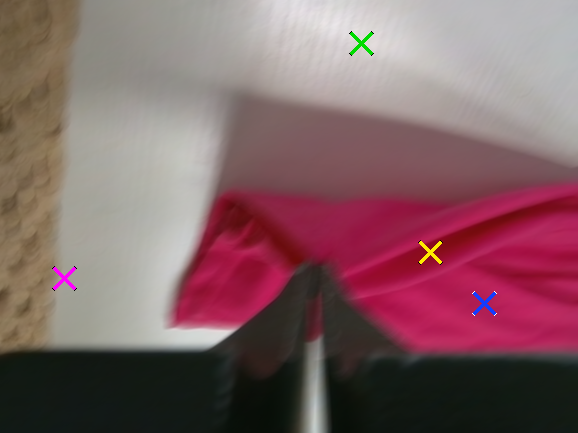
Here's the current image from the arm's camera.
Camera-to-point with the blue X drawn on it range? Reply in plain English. I'd estimate 34.4 cm.
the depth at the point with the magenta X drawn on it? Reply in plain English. About 27.8 cm from the camera.
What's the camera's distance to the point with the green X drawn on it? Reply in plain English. 22.6 cm from the camera.
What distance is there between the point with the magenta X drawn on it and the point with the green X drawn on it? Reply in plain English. Around 22.2 cm.
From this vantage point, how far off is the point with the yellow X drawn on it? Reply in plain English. Depth: 29.2 cm.
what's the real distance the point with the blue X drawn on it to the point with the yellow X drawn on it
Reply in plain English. It comes to 9.2 cm.
